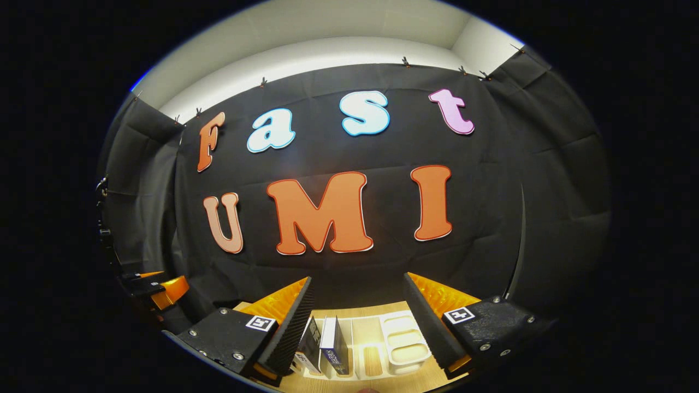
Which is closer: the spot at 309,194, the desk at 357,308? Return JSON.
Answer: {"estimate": "spot at 309,194"}
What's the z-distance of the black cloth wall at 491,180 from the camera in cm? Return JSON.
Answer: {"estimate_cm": 59.5}
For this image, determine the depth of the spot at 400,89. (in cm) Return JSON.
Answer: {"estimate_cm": 58.5}
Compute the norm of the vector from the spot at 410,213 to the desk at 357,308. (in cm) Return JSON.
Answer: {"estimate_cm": 55.6}
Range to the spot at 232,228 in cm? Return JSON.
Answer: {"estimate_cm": 58.0}
